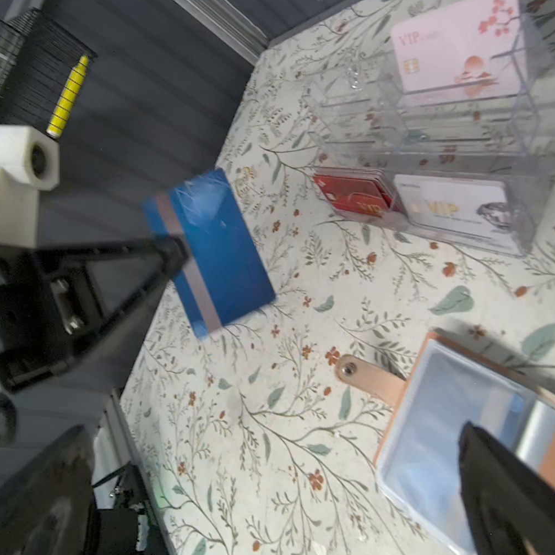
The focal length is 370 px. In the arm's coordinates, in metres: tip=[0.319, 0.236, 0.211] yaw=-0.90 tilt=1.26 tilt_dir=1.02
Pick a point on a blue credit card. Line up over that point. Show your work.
Blue credit card: at (221, 281)
Going straight down, the gripper lands at: (539, 489)
Offset right in the picture ≈ -0.086 m
Offset up in the picture ≈ 0.096 m
Picture right, in the arm's axes = (cos(yaw), sin(yaw)) = (cos(-0.90), sin(-0.90)) = (0.622, -0.783)
Picture up, in the arm's axes = (-sin(yaw), cos(yaw)) = (0.783, 0.622)
Move = offset right * picture right + offset up * picture up = -0.086 * (0.622, -0.783) + 0.096 * (0.783, 0.622) = (0.022, 0.127) m
Goal = tip + move = (0.319, 0.236) + (0.022, 0.127) = (0.341, 0.363) m
Length of the move = sqrt(0.022^2 + 0.127^2) = 0.129 m
Lined up before the move (within 0.02 m)? 0.129 >= 0.02, so no
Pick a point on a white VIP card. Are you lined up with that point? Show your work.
White VIP card: at (445, 203)
Going straight down, the gripper lands at: (539, 489)
Offset right in the picture ≈ 0.013 m (as if seen from straight overhead; perspective puts the point's pixel left of the landing spot)
Offset up in the picture ≈ 0.165 m
Picture right, in the arm's axes = (cos(yaw), sin(yaw)) = (cos(-0.90), sin(-0.90)) = (0.622, -0.783)
Picture up, in the arm's axes = (-sin(yaw), cos(yaw)) = (0.783, 0.622)
Move = offset right * picture right + offset up * picture up = 0.013 * (0.622, -0.783) + 0.165 * (0.783, 0.622) = (0.137, 0.092) m
Goal = tip + move = (0.319, 0.236) + (0.137, 0.092) = (0.456, 0.328) m
Length of the move = sqrt(0.137^2 + 0.092^2) = 0.165 m
Lined up (within 0.02 m)? 0.165 >= 0.02, so no
